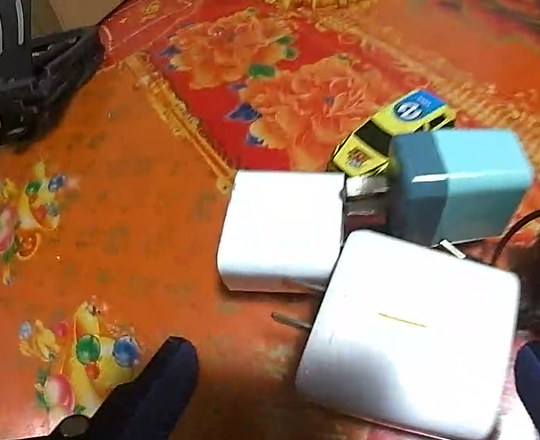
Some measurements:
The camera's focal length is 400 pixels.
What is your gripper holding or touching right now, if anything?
Nothing that I can see; it looks open and empty.

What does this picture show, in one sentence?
It shows three plug-in chargers and a yellow toy car grouped on a brightly patterned orange-red surface.

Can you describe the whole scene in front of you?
Two white chargers and a light blue one sit close together on an orange-red surface printed with flowers and fruit. A yellow and black toy car with a blue patch is just behind them. A dark object is in the upper left corner, and the dark tips of my gripper show at the lower edges.

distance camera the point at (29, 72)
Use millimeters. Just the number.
216

